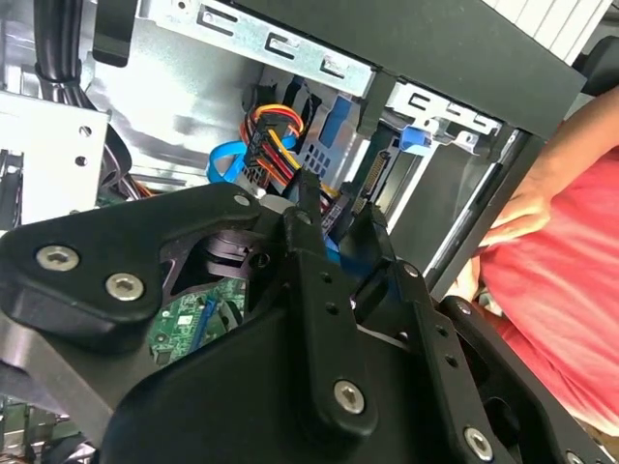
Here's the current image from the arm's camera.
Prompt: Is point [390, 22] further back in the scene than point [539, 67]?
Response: No

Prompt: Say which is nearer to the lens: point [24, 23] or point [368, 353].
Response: point [368, 353]

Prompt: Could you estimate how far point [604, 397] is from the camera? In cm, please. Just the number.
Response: 63.0

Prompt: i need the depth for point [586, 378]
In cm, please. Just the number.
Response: 63.8

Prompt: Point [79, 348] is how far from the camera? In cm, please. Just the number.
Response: 6.3

